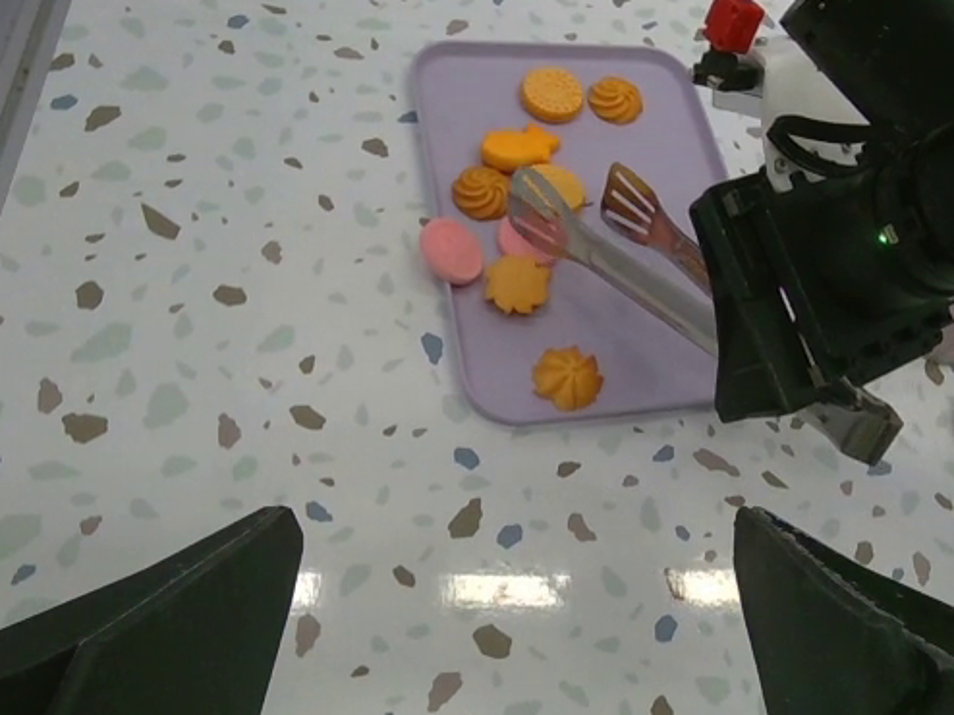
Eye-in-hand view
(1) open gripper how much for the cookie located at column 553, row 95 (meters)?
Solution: Probably around 0.046m.
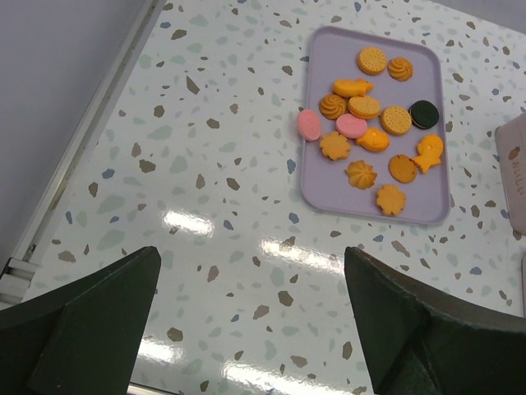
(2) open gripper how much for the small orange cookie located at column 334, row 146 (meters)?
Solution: Probably around 0.041m.
